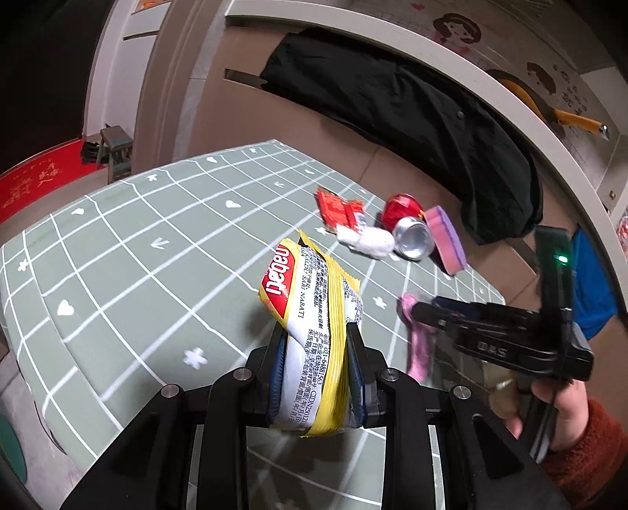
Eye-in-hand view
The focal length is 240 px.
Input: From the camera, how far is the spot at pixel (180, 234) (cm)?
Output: 18.7 cm, roughly.
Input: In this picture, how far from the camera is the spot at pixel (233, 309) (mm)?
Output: 162 mm.
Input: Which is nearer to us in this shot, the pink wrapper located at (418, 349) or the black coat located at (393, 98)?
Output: Going with the pink wrapper.
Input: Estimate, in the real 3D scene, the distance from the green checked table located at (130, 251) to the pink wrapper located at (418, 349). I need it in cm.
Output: I'd say 26.8 cm.
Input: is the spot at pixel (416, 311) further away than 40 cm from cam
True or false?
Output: False
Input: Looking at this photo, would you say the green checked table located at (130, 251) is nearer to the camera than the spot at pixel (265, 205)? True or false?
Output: True
